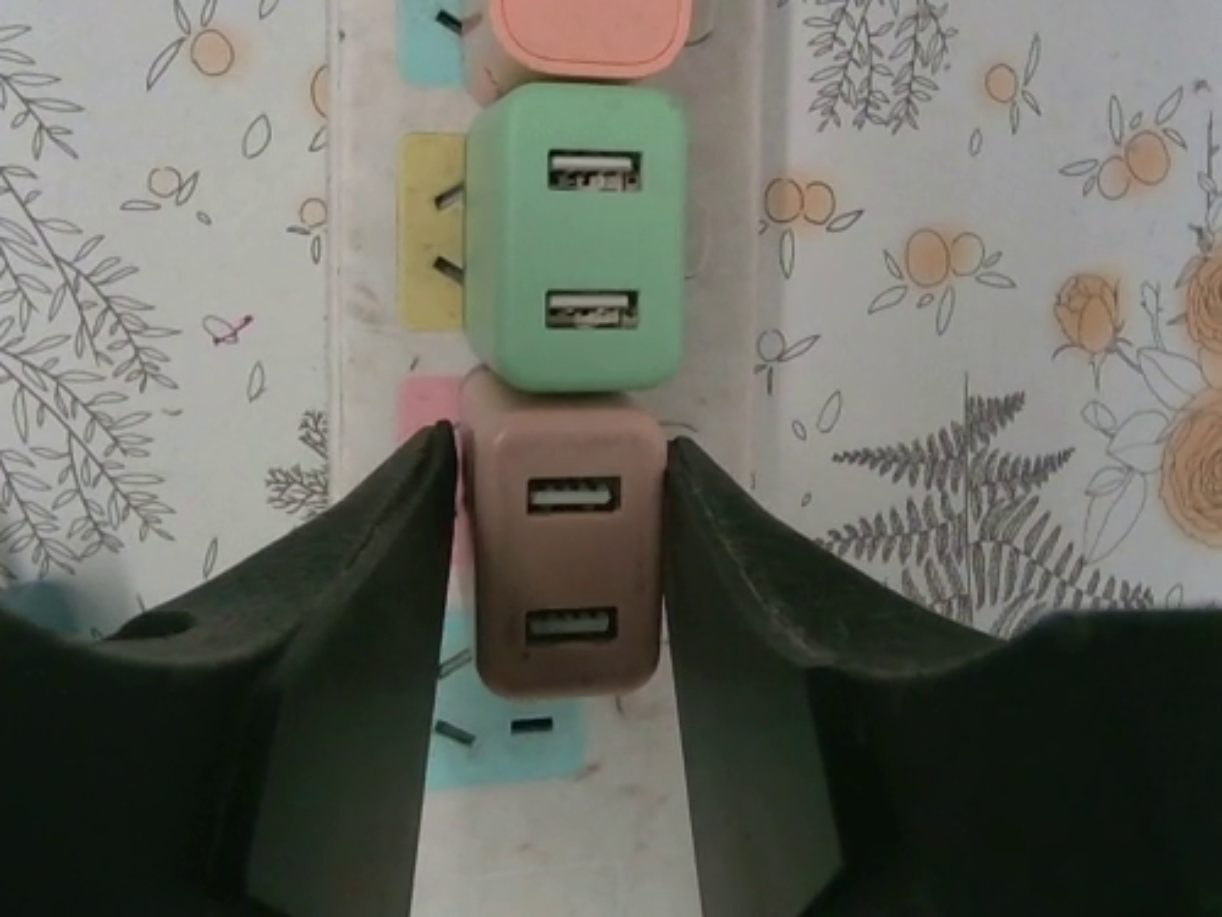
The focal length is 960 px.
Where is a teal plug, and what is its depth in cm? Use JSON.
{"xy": [578, 177], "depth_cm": 12.6}
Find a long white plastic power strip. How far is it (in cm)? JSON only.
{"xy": [709, 402], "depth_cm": 20.9}
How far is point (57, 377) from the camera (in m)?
0.185
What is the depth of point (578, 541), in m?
0.127
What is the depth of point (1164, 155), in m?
0.226
